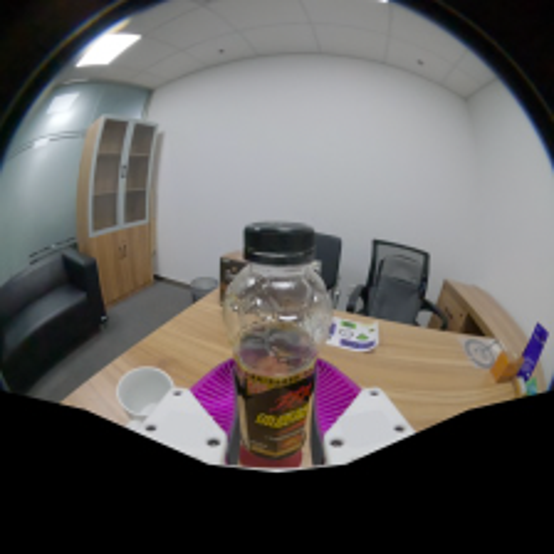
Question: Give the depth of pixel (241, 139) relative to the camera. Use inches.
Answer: Around 63.8 inches.

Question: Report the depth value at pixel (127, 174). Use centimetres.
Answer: I'd estimate 156.3 centimetres.

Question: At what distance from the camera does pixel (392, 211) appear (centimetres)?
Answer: Pixel (392, 211) sits about 146.0 centimetres away.

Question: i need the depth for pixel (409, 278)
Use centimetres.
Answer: I'd say 111.1 centimetres.

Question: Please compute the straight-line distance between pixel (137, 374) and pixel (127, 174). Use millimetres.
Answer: It's about 2188 millimetres.

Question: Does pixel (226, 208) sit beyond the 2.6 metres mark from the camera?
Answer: no

